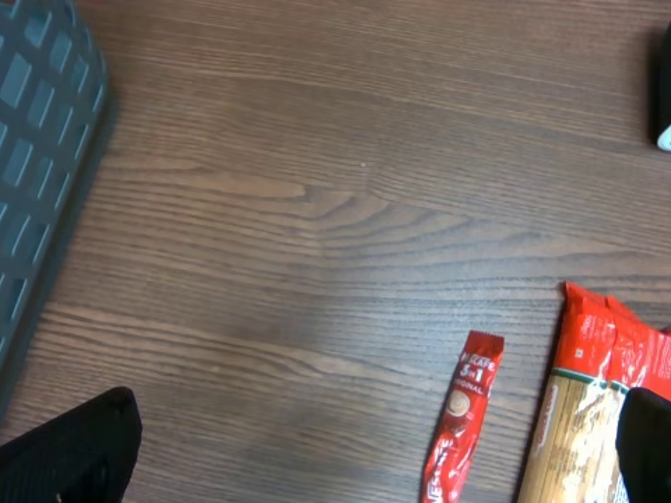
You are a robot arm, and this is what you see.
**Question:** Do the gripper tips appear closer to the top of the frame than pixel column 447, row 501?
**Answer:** Yes.

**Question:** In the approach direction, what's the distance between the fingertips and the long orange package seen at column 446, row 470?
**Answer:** Approximately 13.9 centimetres.

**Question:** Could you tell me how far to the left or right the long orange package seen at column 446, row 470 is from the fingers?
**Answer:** 5.0 centimetres to the right, approximately.

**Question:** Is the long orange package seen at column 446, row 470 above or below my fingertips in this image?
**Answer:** In the image, the long orange package seen at column 446, row 470 is below the fingertips.

